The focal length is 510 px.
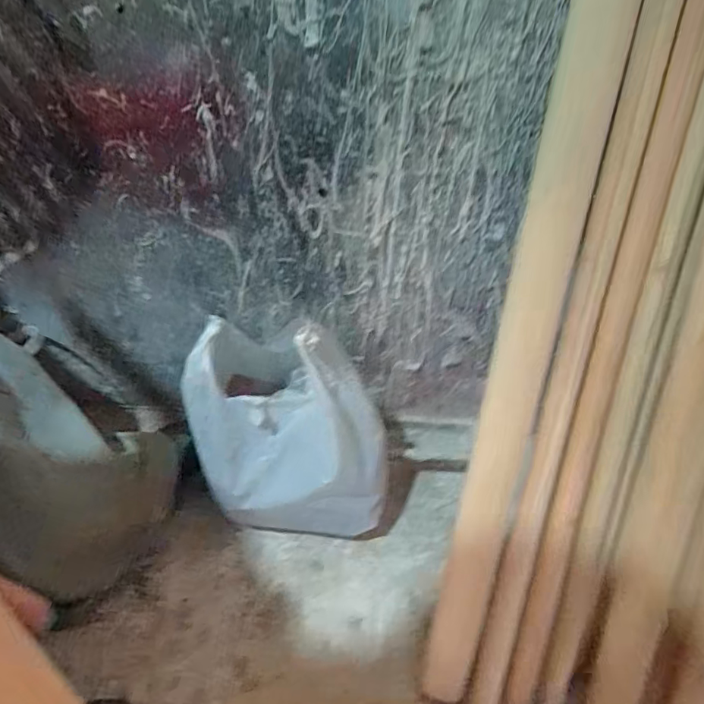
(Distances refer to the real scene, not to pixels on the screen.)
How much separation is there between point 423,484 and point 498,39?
0.453 m

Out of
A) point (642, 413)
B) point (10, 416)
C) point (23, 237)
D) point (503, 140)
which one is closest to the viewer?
point (642, 413)

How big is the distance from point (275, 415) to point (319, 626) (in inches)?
8.14

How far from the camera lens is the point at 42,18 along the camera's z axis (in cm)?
39.2

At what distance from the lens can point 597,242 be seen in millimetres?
356

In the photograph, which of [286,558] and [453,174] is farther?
[286,558]

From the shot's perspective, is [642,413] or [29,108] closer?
[642,413]

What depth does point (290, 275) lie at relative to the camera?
0.524 metres

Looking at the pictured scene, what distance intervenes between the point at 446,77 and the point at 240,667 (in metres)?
0.532

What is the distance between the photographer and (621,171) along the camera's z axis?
1.125 feet

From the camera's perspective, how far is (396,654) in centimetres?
47.0

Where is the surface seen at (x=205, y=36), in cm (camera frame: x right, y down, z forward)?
(-11.3, -24.3, 39.5)

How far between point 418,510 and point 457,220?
323mm

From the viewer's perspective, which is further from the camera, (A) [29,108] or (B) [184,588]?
(B) [184,588]

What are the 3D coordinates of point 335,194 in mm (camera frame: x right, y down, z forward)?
(-15, -142, 463)

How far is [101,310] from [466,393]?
43.1 cm

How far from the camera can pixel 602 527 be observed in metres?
0.394

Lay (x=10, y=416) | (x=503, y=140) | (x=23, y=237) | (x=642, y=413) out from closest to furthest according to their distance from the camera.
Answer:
(x=642, y=413), (x=503, y=140), (x=10, y=416), (x=23, y=237)

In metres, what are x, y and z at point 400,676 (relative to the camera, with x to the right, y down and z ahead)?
(0.044, 0.288, 0.456)

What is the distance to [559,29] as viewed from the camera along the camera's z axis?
381 millimetres

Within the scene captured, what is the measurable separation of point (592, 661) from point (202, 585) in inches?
14.03

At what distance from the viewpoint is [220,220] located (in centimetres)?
48.9

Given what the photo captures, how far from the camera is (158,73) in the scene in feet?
1.359
